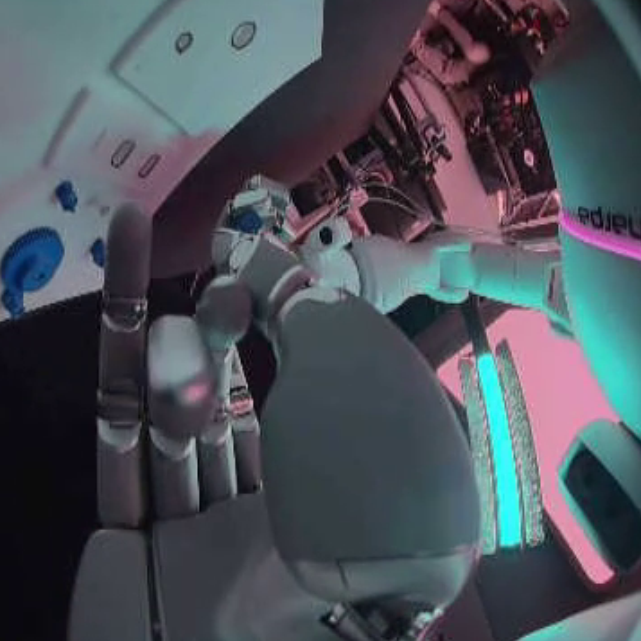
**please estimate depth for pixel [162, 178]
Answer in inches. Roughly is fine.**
8 inches

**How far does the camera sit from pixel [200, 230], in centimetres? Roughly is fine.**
42 centimetres

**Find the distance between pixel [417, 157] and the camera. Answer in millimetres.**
567 millimetres

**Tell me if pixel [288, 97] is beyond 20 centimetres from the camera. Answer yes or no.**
Yes

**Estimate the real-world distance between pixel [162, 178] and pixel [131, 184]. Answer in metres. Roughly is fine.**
0.04 metres

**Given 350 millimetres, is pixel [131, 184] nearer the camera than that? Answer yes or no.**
Yes

